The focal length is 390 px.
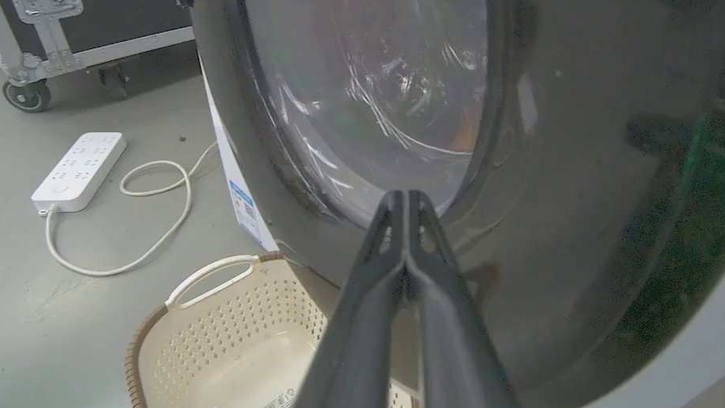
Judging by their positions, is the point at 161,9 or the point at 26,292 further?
the point at 161,9

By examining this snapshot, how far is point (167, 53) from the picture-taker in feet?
4.586

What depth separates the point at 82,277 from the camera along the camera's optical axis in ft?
2.300

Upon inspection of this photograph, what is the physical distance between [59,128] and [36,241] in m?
0.424

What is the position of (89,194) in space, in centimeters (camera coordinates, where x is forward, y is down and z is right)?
(84.0, -2.2, -56.3)

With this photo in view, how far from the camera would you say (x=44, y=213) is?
0.808 meters

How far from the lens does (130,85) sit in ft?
4.001

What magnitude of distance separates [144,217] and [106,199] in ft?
0.368

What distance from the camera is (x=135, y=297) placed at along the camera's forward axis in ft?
2.216

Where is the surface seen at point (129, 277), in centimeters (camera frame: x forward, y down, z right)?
(70.3, 12.5, -39.9)

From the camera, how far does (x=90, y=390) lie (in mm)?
566

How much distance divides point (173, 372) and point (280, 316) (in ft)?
0.507

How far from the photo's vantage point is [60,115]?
3.554 ft

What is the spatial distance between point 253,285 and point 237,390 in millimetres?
147

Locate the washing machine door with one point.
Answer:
(367,55)

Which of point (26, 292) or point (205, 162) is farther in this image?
point (205, 162)

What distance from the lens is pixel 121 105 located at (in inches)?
44.62
